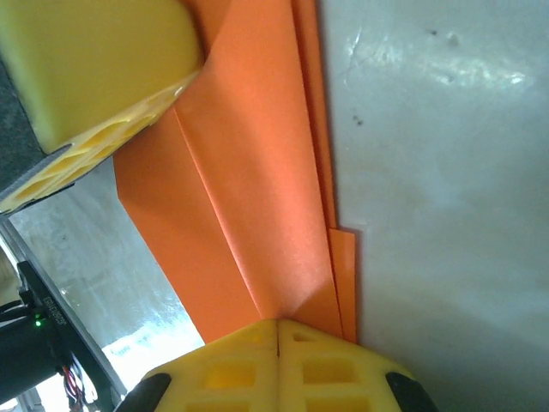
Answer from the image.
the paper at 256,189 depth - 82 mm.
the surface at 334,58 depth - 62 mm.
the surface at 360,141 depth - 63 mm.
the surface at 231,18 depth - 70 mm.
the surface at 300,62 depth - 65 mm.
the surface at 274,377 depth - 63 mm.
